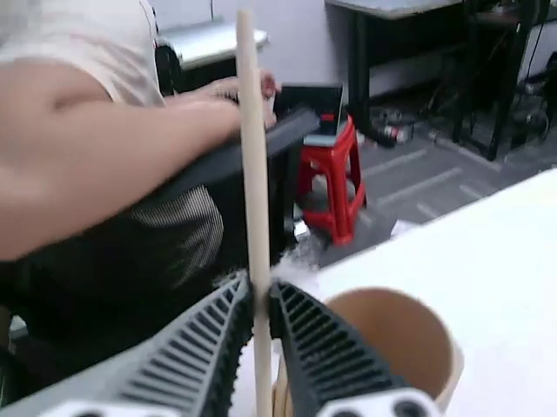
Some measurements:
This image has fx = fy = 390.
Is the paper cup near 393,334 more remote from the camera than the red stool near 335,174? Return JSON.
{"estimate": false}
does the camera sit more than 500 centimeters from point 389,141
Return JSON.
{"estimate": false}
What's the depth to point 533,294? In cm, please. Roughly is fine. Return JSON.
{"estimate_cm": 41}
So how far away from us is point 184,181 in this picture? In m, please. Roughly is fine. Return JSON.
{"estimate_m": 0.39}
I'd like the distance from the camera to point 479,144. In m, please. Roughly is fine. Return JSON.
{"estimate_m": 1.88}
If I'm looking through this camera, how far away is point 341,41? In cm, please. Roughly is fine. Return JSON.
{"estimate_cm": 215}
